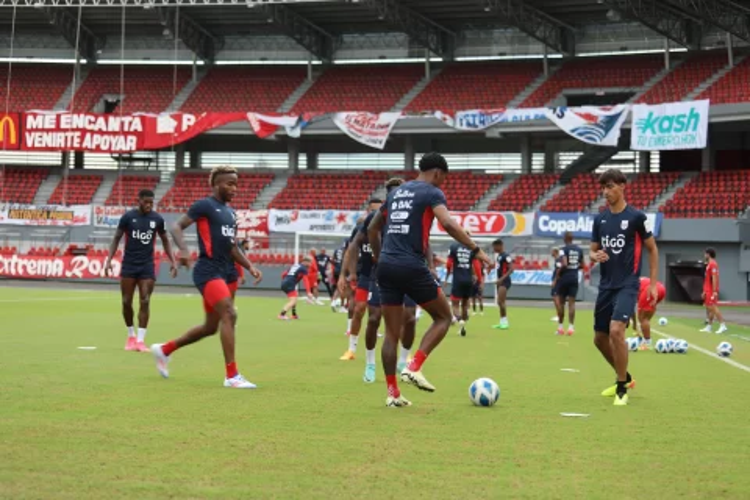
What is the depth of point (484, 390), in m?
9.633
